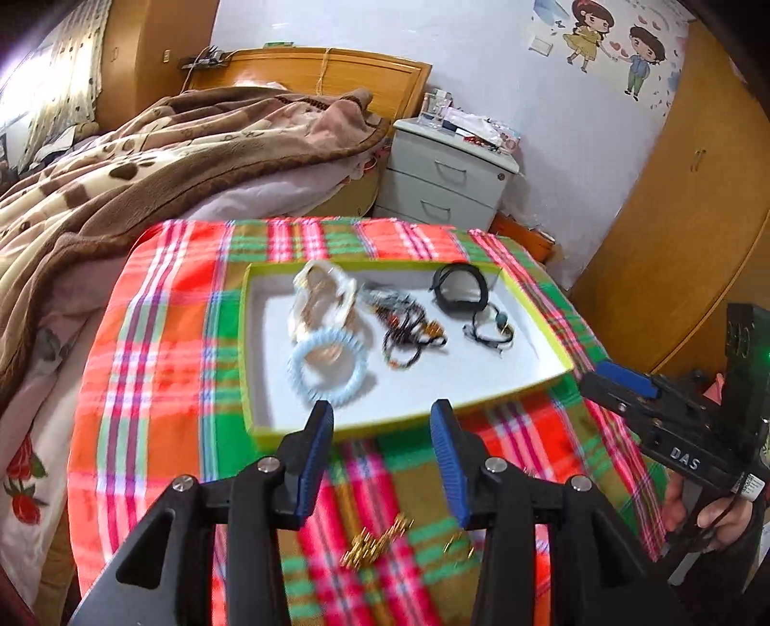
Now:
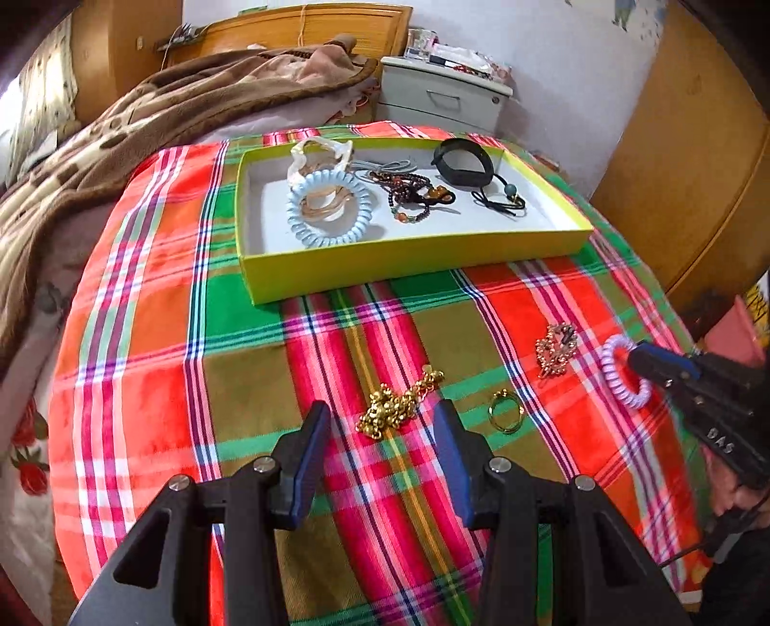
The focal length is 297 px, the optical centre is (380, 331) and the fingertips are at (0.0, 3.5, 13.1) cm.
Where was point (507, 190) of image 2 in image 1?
[498, 319]
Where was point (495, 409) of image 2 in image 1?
[450, 547]
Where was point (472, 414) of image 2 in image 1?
[431, 552]
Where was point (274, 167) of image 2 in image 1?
[278, 282]
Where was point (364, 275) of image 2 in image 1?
[354, 438]
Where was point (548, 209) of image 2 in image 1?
[534, 336]
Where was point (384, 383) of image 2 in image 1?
[366, 527]
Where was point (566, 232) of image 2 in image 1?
[546, 379]
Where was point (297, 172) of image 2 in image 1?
[299, 316]
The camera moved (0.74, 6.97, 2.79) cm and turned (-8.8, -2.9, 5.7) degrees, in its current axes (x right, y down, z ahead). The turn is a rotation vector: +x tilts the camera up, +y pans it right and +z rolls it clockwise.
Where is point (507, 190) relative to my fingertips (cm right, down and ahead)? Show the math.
Match in image 1: (498, 319)
Lens distortion: too large to triangulate
Depth: about 24.8 cm
Right of the camera: about 12.5 cm
Down from the camera: about -13.8 cm
From the fingertips = (right, down, depth) - fingertips = (12.5, -13.8, 24.8) - (0.0, 3.5, 13.1) = (12.5, -17.3, 11.7) cm
Would closing now pinch that exact spot? no
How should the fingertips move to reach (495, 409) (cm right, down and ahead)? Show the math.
Match in image 1: (450, 547)
Lens distortion: too large to triangulate
Depth: about 13.7 cm
Right of the camera: about 5.7 cm
Down from the camera: about 3.9 cm
From the fingertips = (right, down, depth) - fingertips = (5.7, 3.9, 13.7) - (0.0, 3.5, 13.1) = (5.7, 0.4, 0.6) cm
Would closing now pinch that exact spot? no
